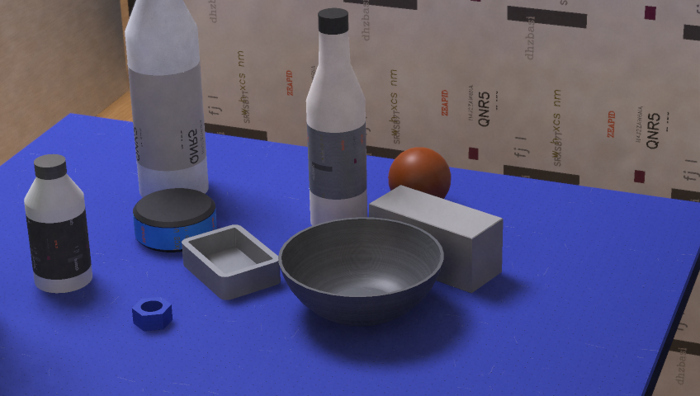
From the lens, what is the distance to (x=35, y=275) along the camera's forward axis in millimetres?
1561

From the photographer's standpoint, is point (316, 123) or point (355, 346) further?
point (316, 123)

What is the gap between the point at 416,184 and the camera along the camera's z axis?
5.437 ft

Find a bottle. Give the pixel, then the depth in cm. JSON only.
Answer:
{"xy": [336, 127], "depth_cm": 159.9}

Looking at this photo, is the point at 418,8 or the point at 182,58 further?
the point at 418,8

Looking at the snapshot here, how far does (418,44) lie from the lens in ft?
6.715

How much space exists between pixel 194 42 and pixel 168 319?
0.323 meters

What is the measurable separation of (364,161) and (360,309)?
24.3 cm

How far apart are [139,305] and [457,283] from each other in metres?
0.305

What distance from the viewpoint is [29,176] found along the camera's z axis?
179.2cm

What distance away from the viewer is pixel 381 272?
61.19 inches

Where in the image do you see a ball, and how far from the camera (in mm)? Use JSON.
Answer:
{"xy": [421, 172], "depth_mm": 1657}

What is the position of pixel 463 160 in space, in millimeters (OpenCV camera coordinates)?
(149, -49, 2095)

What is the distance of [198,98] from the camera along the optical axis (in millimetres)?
1694

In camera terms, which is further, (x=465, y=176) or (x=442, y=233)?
(x=465, y=176)

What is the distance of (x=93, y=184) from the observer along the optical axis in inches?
69.75

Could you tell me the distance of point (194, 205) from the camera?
164.1 centimetres

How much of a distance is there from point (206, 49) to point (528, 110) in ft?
1.482

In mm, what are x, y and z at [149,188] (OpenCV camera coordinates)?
(-216, -10, 1722)
